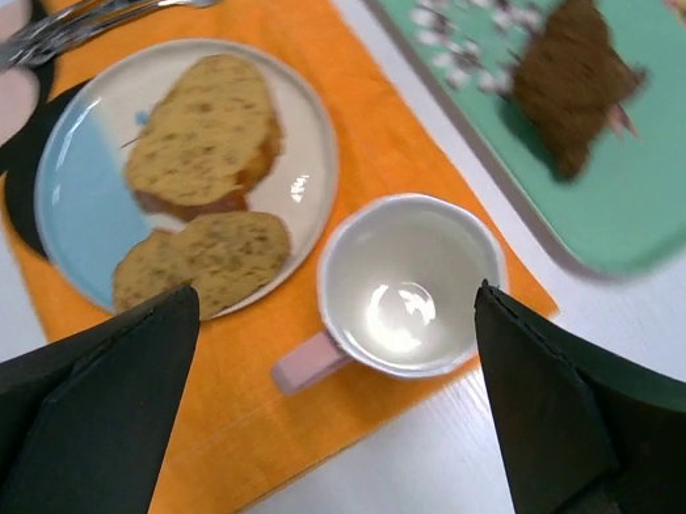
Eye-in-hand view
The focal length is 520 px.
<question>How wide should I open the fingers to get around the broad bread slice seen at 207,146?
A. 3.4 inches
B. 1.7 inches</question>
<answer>A</answer>
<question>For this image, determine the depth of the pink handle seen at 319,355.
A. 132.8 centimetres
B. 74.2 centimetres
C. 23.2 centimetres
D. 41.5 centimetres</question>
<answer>C</answer>
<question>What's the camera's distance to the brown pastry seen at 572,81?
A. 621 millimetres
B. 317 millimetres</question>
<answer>B</answer>
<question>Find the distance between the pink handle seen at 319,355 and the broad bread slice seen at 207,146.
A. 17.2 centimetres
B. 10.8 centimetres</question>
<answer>A</answer>
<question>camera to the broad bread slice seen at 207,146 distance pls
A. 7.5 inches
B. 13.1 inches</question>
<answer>B</answer>
